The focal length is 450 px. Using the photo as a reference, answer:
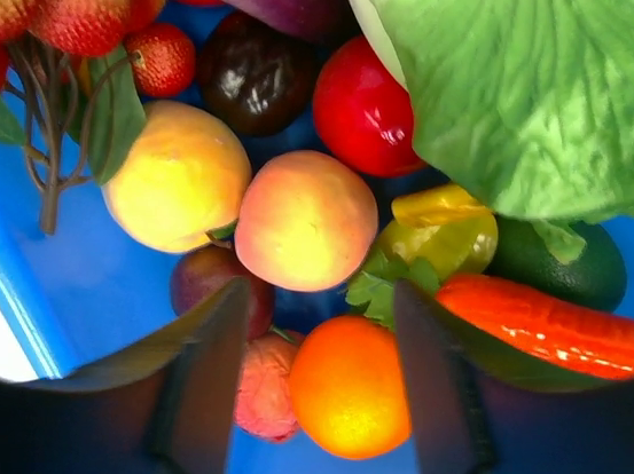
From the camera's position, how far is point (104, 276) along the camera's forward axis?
229mm

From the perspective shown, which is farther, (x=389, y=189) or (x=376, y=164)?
(x=389, y=189)

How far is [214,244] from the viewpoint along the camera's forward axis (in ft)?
0.857

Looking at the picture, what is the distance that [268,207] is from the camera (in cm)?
21.6

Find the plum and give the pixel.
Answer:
[208,282]

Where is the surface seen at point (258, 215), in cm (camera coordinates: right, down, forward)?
(-2.8, -1.0, 21.7)

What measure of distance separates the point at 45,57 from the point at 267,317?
6.67 inches

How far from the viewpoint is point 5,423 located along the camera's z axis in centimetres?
4.2

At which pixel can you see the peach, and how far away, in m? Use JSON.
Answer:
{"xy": [303, 219], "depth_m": 0.211}

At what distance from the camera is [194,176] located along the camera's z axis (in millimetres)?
218

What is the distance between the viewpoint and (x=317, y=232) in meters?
0.211

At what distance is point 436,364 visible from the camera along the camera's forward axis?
0.094m

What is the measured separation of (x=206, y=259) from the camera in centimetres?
26.2

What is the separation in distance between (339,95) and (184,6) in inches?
4.04

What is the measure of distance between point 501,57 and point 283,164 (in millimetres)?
120

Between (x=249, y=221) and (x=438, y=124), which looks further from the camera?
(x=249, y=221)

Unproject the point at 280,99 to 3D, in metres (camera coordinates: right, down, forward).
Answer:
(-0.019, -0.072, 0.232)

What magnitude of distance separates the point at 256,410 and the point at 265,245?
0.332ft

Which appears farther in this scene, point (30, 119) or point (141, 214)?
point (141, 214)
